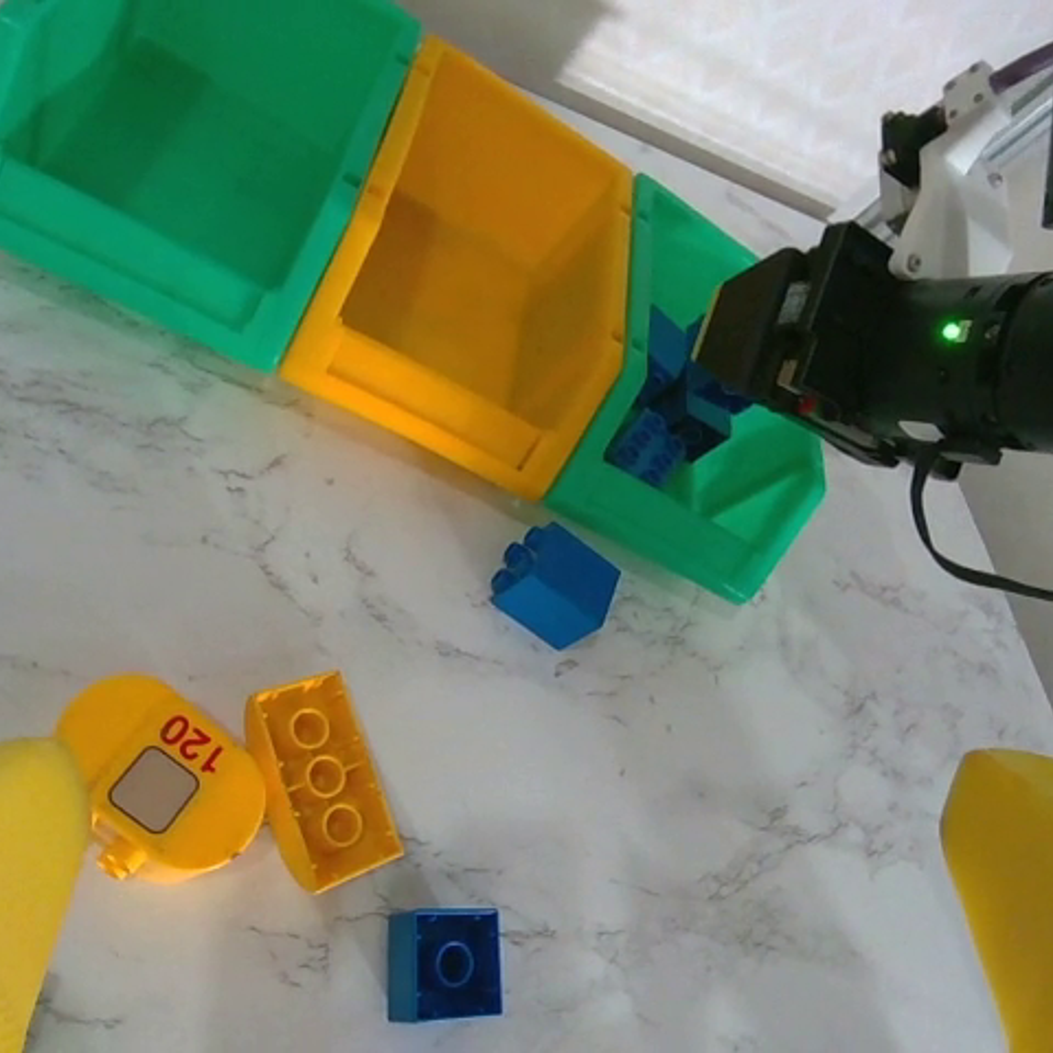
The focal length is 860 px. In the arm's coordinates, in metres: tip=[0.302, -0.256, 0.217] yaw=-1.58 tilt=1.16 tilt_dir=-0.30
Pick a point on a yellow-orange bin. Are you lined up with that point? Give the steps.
Yellow-orange bin: at (389, 406)
Spot straight below the gripper: (118, 940)
Gap right in the image ≈ 0.048 m
Gap up in the image ≈ 0.190 m
Image right, in the arm's axes = (cos(yaw), sin(yaw)) = (cos(-1.58), sin(-1.58)) = (-0.009, -1.000)
Image up, in the arm's axes = (-sin(yaw), cos(yaw)) = (1.000, -0.009)
Move = gap right * image right + gap up * image up = 0.048 * (-0.009, -1.000) + 0.190 * (1.000, -0.009) = (0.190, -0.050) m
Goal = tip + move = (0.302, -0.256) + (0.190, -0.050) = (0.492, -0.306) m
Distance to move = sqrt(0.190^2 + (-0.050)^2) = 0.196 m
Lined up (within 0.02 m)? 0.196 >= 0.02, so no
